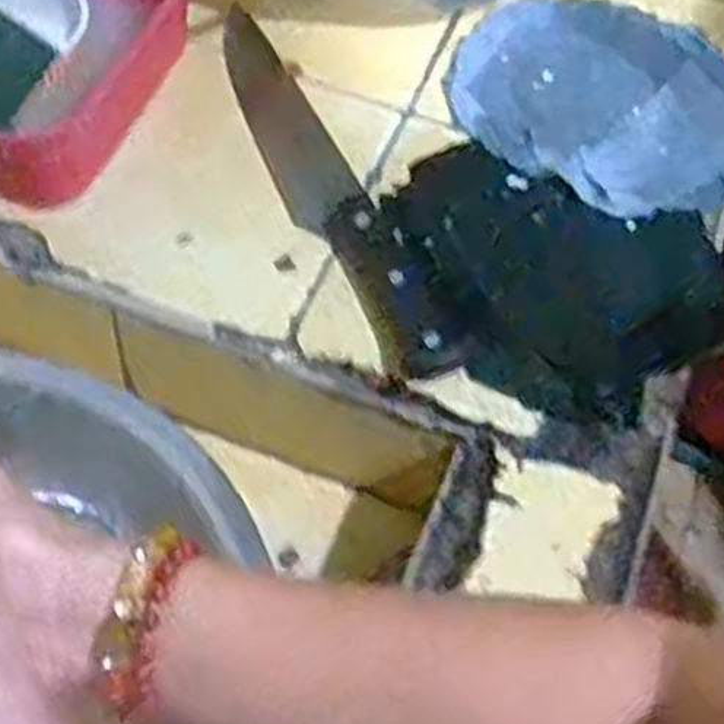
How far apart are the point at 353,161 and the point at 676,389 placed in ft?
0.731

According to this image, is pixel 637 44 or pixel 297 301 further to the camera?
pixel 637 44

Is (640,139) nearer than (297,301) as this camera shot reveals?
No

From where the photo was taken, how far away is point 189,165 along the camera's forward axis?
2.140 feet

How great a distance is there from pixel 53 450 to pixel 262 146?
216mm

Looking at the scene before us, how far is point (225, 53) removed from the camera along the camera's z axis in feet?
2.286

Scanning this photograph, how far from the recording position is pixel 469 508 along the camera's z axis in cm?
55.9

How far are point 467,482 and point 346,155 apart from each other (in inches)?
8.48

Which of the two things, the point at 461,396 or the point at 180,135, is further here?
the point at 180,135

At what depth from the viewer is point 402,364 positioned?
593 millimetres

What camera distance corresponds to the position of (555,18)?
28.98 inches

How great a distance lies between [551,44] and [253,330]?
0.286m

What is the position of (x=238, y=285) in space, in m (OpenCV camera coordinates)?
(-0.068, -0.042, 0.621)

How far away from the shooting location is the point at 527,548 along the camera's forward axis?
21.66 inches

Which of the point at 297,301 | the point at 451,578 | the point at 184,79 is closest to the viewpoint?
the point at 451,578

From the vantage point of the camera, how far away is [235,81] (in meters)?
0.686

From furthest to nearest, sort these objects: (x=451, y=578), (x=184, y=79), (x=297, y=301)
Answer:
(x=184, y=79) > (x=297, y=301) > (x=451, y=578)

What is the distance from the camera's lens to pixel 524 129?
0.681 metres

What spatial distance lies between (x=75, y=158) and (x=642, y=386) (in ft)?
1.119

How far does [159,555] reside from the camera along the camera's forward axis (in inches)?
15.66

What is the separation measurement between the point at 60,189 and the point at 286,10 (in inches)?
8.06

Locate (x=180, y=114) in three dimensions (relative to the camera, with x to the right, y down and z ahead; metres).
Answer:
(-0.108, -0.147, 0.662)

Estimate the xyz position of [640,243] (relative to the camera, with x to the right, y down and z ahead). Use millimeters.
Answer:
(158, -68, 648)
